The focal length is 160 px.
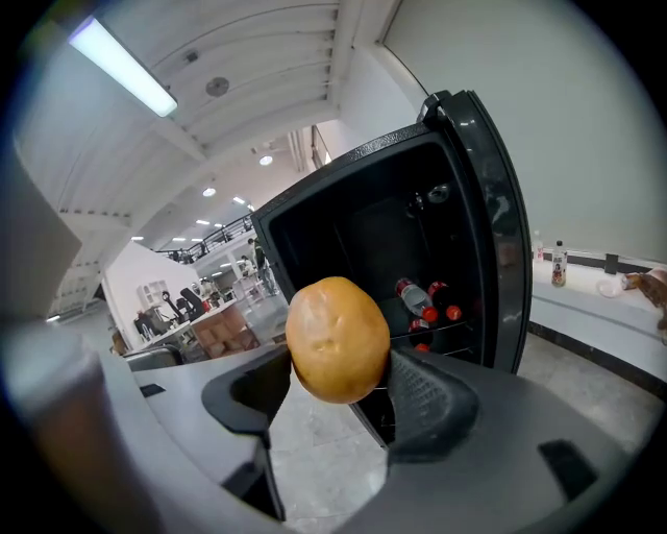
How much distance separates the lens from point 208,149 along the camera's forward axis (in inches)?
63.22

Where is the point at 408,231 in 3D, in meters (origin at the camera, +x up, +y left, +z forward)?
(0.127, -0.243, 0.493)

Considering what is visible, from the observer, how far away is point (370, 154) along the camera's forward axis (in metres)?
0.20

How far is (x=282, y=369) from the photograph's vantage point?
81mm

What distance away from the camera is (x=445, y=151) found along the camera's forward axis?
0.540 feet

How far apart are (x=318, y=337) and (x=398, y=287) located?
47.9 centimetres

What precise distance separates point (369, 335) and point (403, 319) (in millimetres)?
447

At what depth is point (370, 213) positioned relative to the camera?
515 mm

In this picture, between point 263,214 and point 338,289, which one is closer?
point 338,289

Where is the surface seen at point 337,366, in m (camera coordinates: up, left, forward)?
(-0.053, -0.001, 0.077)

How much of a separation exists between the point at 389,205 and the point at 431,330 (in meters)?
0.39

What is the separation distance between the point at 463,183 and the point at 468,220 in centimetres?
5.5

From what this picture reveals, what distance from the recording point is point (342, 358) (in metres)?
0.08

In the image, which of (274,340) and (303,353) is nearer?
(303,353)

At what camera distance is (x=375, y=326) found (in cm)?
9.0

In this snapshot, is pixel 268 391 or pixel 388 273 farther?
pixel 388 273

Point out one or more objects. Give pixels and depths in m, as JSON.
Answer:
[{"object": "red-capped bottles", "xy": [419, 298], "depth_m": 0.406}]

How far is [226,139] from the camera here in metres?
1.63
